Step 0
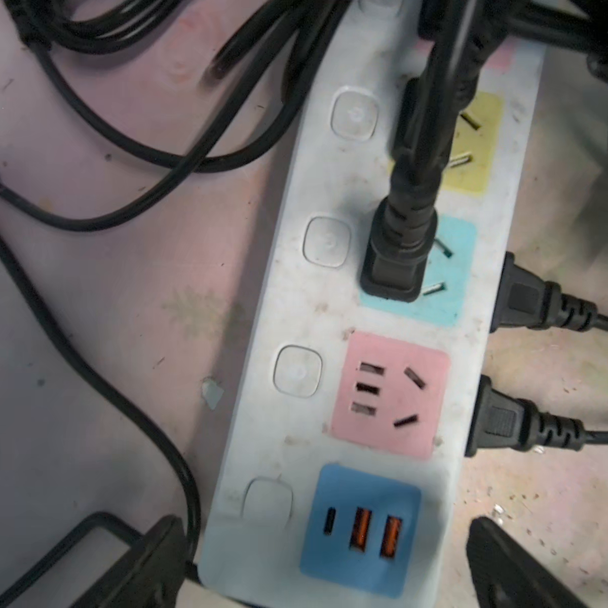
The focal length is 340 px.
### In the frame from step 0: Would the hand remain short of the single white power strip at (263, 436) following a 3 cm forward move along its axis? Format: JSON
{"answer": false}

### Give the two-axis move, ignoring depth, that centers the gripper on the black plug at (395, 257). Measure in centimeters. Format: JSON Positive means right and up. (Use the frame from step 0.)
{"right_cm": 2, "up_cm": 6}

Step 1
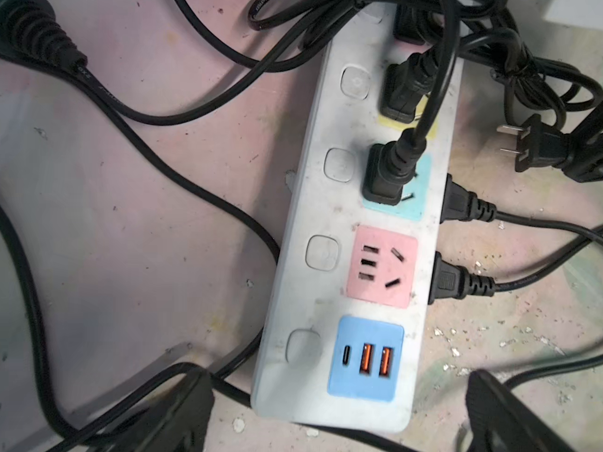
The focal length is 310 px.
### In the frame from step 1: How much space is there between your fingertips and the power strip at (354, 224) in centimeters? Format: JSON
{"answer_cm": 7}

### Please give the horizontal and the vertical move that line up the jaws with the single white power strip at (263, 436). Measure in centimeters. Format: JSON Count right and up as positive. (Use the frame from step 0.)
{"right_cm": -2, "up_cm": 1}

